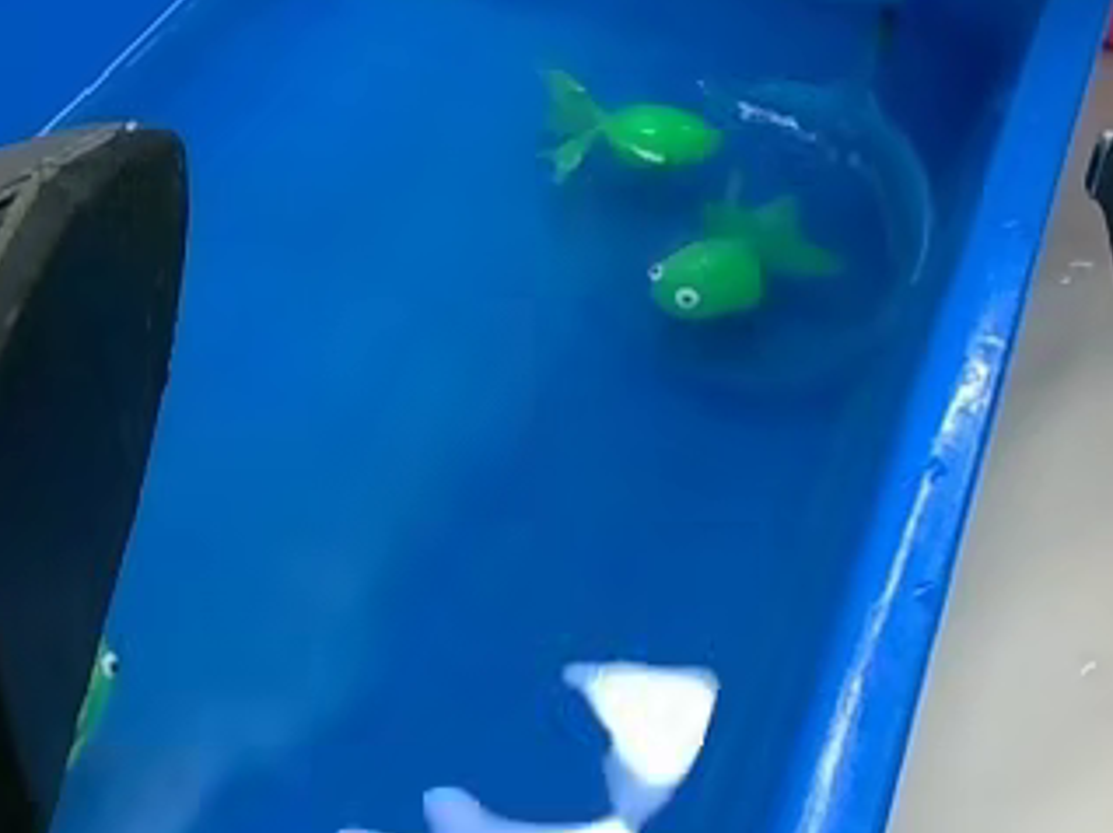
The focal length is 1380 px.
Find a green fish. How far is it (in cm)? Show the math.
Position in the image: (649, 134)
Opposite edges: (553, 126), (703, 119)
Span in the image = sqrt((703 - 553)^2 + (126 - 119)^2) = 150 px
True span ≈ 3.1 cm
Distance from the camera = focal length * true span / span in the image = 1380 * 3.1 / 150 = 28.5 cm
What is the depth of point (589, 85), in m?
0.289
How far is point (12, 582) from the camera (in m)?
0.063
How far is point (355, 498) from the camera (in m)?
0.215
